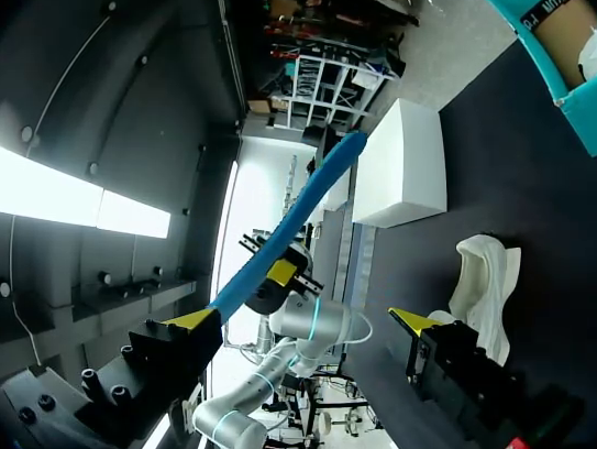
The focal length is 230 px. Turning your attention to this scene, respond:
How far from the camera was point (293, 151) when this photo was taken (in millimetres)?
5021

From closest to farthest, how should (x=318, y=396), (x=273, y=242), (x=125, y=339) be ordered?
1. (x=273, y=242)
2. (x=125, y=339)
3. (x=318, y=396)

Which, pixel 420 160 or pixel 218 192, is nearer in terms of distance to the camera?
pixel 420 160

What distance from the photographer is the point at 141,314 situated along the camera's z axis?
2.474 meters

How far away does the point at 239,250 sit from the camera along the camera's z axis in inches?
190.62

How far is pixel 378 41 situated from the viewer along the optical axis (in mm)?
2544

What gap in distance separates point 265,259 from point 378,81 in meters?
3.656

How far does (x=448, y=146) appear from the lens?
0.498 meters

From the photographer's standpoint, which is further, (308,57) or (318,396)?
(318,396)

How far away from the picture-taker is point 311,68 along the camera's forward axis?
2.906 m

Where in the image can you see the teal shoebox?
[563,45]

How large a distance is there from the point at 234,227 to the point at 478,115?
4.885 metres

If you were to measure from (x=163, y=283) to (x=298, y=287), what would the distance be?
424.5cm

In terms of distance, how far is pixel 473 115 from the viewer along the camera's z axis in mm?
386

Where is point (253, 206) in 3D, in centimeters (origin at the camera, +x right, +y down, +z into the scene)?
(-97.4, -39.3, 492.6)

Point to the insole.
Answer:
(299,211)

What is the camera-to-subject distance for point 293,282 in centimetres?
32.4

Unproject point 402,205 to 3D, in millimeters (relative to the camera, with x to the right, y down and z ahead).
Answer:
(247, -46, 508)

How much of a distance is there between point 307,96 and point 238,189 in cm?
249.9
